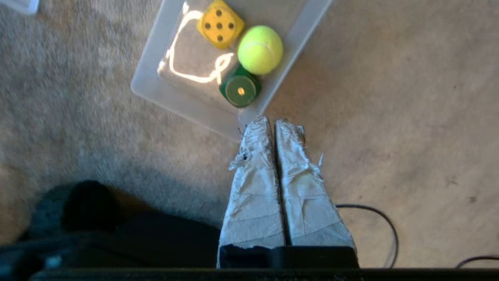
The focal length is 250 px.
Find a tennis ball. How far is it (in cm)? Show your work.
Pixel: (259, 50)
Edge pixels: (243, 67), (277, 33)
Size in pixels = sqrt((277 - 243)^2 + (67 - 33)^2) = 48 px
Real size: about 6.4 cm
Depth = focal length * real size / size in pixels = 250 * 6.4 / 48 = 33.3 cm
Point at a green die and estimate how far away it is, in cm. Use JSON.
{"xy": [239, 88], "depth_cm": 36.8}
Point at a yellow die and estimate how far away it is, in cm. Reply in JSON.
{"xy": [220, 24], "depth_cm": 33.0}
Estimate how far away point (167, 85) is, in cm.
41.3
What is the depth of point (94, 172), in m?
0.48
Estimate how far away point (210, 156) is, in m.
0.48
